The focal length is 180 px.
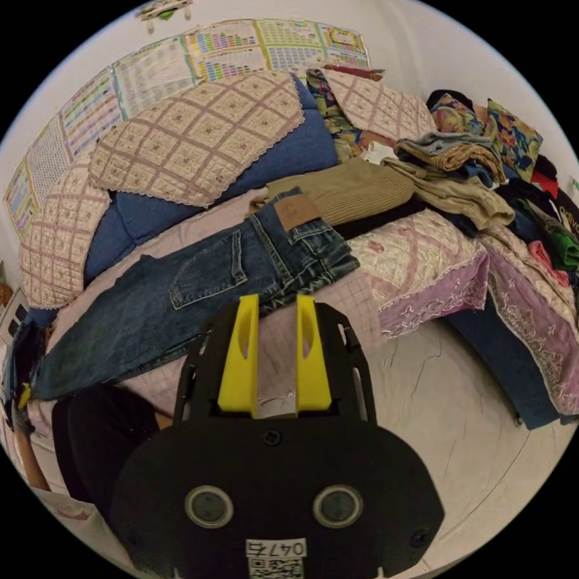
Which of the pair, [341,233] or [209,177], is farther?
[209,177]

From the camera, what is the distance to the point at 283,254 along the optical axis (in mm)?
368

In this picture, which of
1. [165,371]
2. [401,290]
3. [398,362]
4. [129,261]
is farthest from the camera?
[398,362]

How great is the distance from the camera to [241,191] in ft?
2.825

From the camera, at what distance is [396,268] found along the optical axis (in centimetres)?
41.2

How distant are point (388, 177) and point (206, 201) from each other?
32.70 inches

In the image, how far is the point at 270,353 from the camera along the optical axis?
1.123 feet

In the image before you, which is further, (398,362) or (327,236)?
(398,362)

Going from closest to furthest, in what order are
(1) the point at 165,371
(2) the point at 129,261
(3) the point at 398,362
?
1. (1) the point at 165,371
2. (2) the point at 129,261
3. (3) the point at 398,362

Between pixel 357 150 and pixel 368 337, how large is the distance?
3.717ft

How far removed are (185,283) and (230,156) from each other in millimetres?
718

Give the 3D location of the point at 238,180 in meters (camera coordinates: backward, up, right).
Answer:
(-0.807, 0.558, -0.256)

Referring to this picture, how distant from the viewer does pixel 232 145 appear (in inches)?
28.21

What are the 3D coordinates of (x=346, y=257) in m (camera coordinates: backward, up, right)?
(-0.357, 0.066, 0.116)

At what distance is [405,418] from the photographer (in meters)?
0.685

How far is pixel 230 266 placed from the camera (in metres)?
0.419

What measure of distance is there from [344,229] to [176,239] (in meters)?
0.676

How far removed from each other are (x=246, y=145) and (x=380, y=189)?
0.689 m

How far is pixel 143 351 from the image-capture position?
31.7cm

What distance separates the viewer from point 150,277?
0.492 meters

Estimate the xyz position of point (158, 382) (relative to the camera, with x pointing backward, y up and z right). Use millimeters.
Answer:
(-305, -204, -292)

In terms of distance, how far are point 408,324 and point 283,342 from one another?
44.0cm

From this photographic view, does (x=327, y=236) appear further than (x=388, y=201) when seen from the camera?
No
